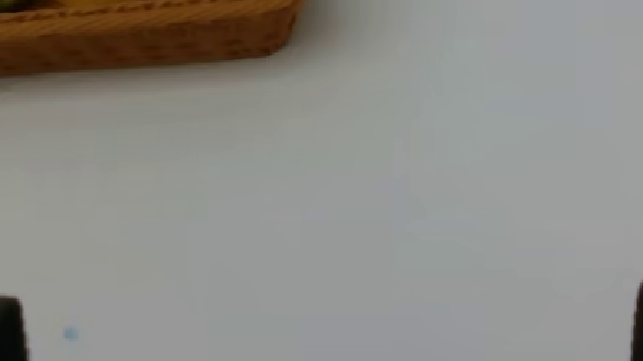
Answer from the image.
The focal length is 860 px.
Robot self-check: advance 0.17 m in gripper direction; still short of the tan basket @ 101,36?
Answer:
Yes
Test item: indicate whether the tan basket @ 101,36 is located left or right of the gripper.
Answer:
Left
